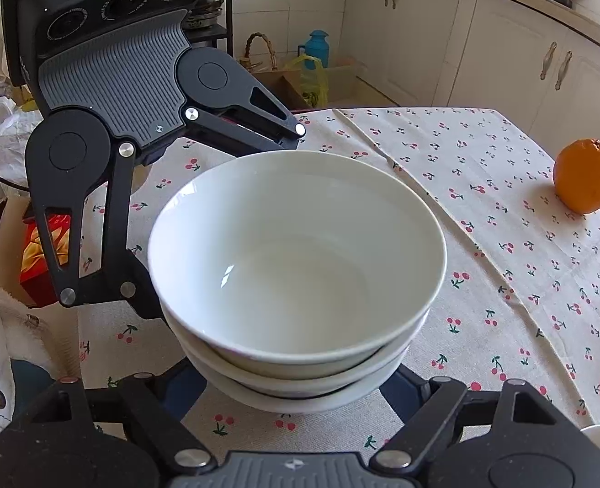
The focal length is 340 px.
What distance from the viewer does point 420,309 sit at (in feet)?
0.313

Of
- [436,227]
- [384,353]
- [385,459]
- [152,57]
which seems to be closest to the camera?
[385,459]

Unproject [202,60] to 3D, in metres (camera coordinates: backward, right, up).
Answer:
(-0.163, -0.052, 0.102)

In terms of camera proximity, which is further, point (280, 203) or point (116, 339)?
point (116, 339)

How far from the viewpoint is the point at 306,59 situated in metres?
1.220

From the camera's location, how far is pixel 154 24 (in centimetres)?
13.3

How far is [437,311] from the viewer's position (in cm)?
21.1

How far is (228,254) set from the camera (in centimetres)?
14.8

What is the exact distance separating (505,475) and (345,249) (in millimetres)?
120

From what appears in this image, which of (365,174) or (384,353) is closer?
(384,353)

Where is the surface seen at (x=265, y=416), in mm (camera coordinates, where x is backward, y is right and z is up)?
(-158, -17, -88)

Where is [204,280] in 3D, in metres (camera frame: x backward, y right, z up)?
(-0.135, -0.039, -0.014)

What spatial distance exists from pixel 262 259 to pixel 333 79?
5.475 ft

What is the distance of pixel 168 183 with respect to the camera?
10.98 inches

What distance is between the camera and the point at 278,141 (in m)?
0.196

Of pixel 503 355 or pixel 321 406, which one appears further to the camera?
pixel 503 355

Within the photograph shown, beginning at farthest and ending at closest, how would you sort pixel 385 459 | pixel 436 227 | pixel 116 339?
pixel 116 339 > pixel 436 227 > pixel 385 459

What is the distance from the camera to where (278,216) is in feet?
0.511

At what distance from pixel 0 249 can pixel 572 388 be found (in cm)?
73.4

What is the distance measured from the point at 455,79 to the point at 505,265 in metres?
1.177

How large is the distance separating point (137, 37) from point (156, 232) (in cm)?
10.8

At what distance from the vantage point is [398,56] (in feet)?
4.454

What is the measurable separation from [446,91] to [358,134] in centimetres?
110.9
